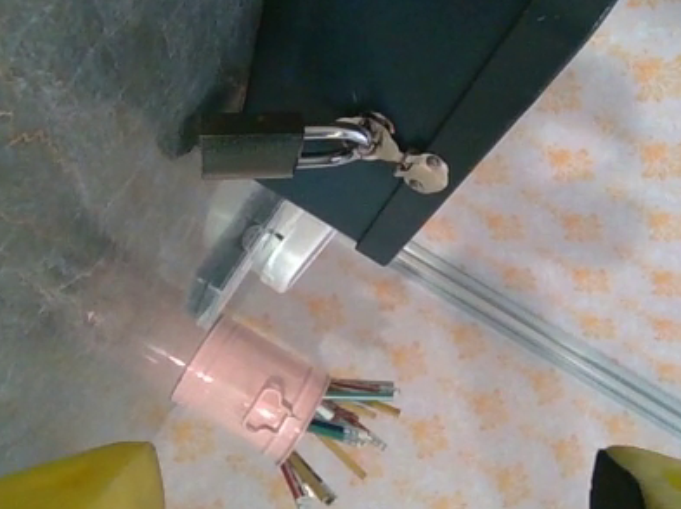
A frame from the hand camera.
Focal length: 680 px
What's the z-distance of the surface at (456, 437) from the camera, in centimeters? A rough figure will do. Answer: The camera is 86cm from the surface at (456, 437).
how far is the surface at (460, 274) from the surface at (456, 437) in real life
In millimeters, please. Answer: roughly 212mm
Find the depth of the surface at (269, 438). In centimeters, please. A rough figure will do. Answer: Maybe 60cm.
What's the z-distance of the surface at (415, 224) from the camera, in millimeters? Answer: 237mm, roughly.
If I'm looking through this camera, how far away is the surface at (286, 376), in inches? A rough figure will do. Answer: Roughly 24in from the viewpoint.
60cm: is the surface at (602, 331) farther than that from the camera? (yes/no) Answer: yes
